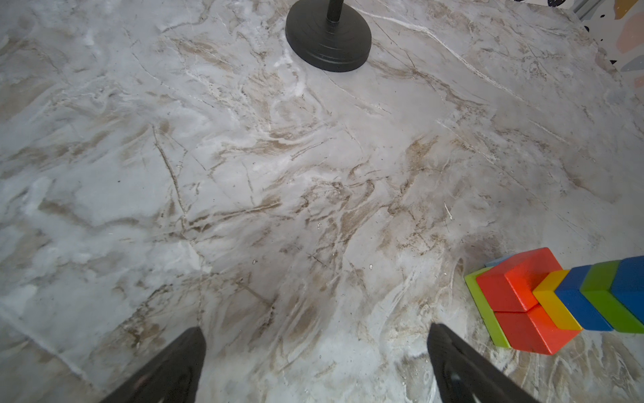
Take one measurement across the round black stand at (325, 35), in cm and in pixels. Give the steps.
True span ~ 11.3 cm
Opposite edges: (285, 35), (371, 35)
Span in the image = 371 - 285 = 86 px
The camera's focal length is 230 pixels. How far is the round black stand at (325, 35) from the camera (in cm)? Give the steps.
Depth = focal length * true span / span in the image = 230 * 11.3 / 86 = 30.2 cm
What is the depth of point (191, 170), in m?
0.21
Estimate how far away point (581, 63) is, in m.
0.42
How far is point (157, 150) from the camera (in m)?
0.21
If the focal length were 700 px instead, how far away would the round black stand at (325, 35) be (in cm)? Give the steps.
Depth = focal length * true span / span in the image = 700 * 11.3 / 86 = 92.0 cm
